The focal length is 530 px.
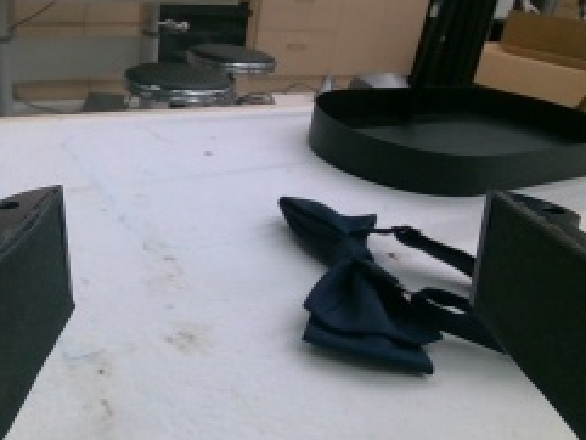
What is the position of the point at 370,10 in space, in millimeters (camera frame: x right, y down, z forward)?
(472, -1293, 3278)

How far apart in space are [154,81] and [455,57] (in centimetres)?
90.7

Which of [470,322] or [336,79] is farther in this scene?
[336,79]

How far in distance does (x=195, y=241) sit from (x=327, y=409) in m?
0.11

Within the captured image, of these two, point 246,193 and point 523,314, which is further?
point 246,193

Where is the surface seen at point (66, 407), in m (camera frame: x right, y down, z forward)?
(-0.070, 0.058, 0.157)

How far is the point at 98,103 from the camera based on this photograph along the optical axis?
7.592ft

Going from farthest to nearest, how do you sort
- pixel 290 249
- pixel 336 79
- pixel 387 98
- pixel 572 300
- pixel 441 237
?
pixel 336 79 > pixel 387 98 > pixel 441 237 > pixel 290 249 > pixel 572 300

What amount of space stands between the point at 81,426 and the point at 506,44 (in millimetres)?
2651

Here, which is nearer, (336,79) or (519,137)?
(519,137)

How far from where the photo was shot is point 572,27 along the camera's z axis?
89.07 inches

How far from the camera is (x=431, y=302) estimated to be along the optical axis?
8.69 inches

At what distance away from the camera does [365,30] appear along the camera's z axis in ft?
10.89

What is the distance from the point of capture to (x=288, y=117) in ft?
1.57

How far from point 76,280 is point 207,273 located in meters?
0.06

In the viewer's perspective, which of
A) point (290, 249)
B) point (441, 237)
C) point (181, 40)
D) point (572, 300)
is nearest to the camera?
point (572, 300)

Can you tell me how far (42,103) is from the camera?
231.7 centimetres

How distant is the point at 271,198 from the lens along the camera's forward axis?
32.0 cm

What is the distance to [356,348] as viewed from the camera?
0.20 metres

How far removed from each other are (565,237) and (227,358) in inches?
5.22

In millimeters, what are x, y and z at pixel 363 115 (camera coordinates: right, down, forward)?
(63, -97, 494)

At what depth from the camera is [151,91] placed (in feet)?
4.50

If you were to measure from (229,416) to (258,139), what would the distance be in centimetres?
27.7
